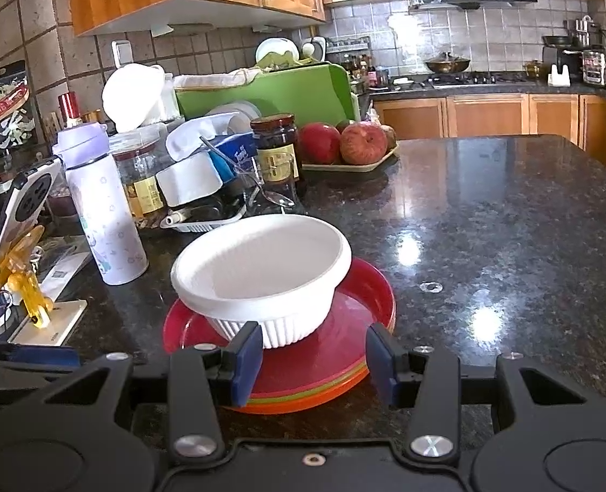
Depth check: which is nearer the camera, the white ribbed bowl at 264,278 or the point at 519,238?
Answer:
the white ribbed bowl at 264,278
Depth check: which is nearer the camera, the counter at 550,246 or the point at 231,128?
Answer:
the counter at 550,246
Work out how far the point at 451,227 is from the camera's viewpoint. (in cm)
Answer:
45.1cm
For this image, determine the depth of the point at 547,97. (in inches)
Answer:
87.6in
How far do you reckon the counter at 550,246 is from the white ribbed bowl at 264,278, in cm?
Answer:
30.1cm
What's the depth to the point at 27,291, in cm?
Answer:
36.3cm
